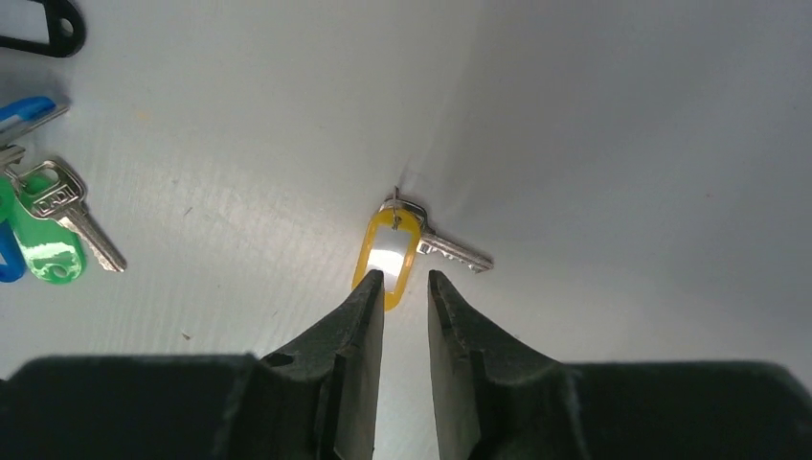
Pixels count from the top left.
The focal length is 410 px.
(1) To get the green tag @ (49,241) more centred, should the arm rotate the camera a bit left?
Solution: yes
(2) If you listed the objects in the order a Hebrew reader scans a line, which comes last, the green tag @ (49,241) or the orange-yellow tagged key @ (390,240)?
Solution: the green tag
(3) If the wrist camera were remounted upside down, on which side of the silver key @ (55,205) would the gripper show up in its photos, right or left?
Solution: left
(4) From the camera's angle, does the orange-yellow tagged key @ (390,240) head right if it's pushed away from the silver key @ (55,205)?
Solution: yes
